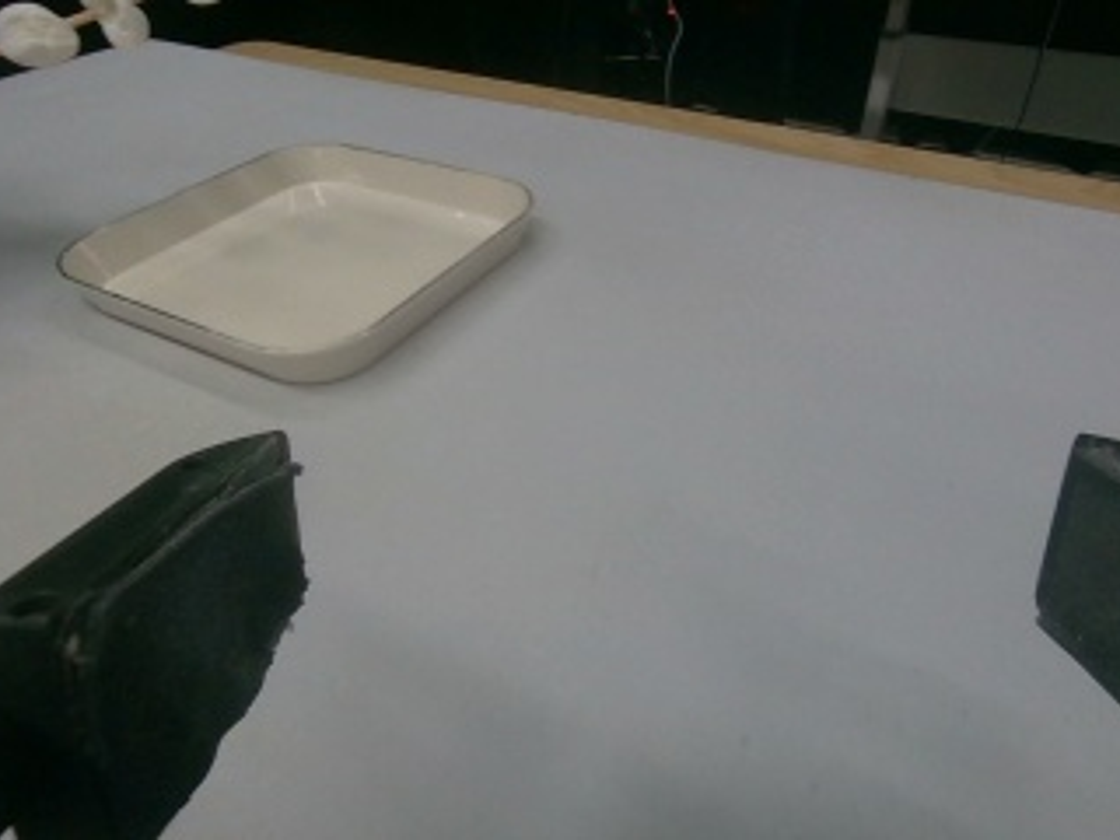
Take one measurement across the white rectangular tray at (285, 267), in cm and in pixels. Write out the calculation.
True size ≈ 15.6 cm
Edge pixels: (155, 332), (500, 178)
Size in the image = √((500 - 155)² + (332 - 178)²) = 378 px
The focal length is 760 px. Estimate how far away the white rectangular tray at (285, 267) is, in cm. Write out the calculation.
Depth = focal length × true size / size in the image = 760 × 15.6 / 378 = 31.4 cm
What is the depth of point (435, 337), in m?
0.281
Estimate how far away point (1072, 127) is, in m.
1.451
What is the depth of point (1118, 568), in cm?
7.9
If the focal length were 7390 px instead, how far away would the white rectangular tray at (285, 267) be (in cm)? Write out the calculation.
Depth = focal length × true size / size in the image = 7390 × 15.6 / 378 = 305.0 cm
